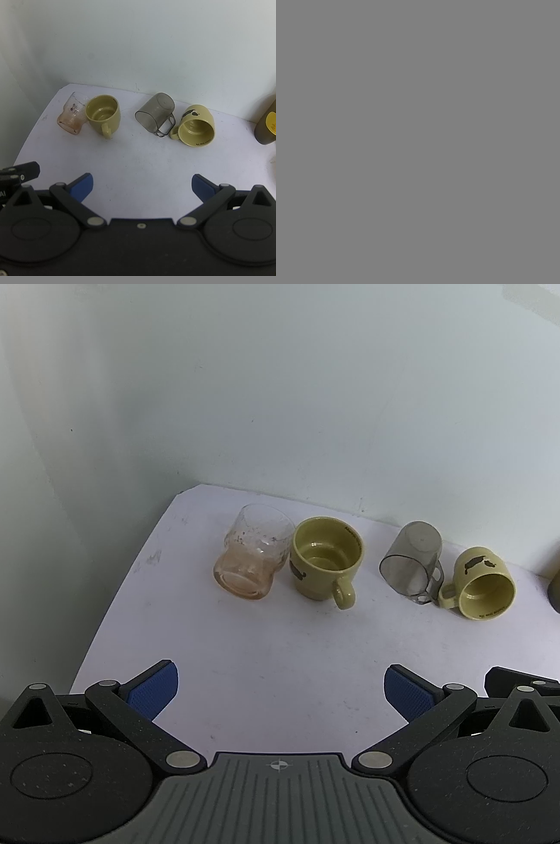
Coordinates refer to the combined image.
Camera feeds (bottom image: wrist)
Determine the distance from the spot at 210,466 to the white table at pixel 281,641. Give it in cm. The distance is about 29.7 cm.
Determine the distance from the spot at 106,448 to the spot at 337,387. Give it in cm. The distance is about 39.3 cm.
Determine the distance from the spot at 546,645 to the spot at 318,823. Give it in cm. The distance is about 58.3 cm.
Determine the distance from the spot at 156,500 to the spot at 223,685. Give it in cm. The distance is about 37.5 cm.
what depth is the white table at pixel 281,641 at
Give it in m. It's about 0.387 m away.
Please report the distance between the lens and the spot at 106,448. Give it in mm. About 475 mm.
